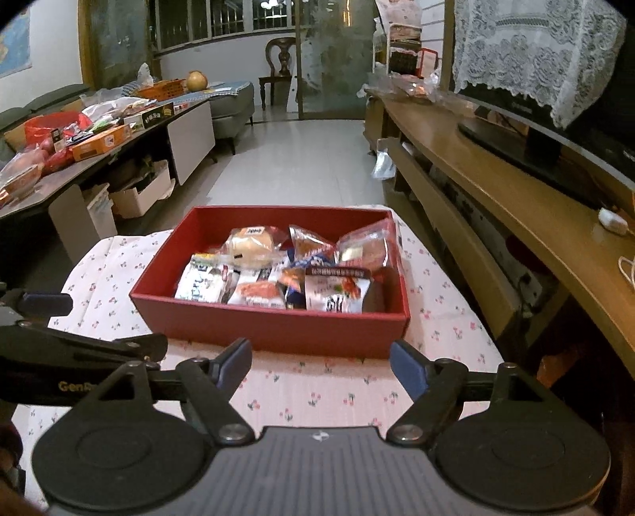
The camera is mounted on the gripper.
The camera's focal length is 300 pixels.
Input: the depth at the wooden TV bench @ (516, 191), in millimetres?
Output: About 353 millimetres.
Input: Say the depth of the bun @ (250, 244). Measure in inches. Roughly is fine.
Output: About 14 inches.
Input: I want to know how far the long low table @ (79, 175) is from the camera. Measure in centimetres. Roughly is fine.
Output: About 49 centimetres.
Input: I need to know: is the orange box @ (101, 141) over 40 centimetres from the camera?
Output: Yep.
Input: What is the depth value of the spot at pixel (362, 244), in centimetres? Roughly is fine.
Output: About 32 centimetres.
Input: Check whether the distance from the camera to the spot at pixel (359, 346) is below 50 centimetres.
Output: Yep.
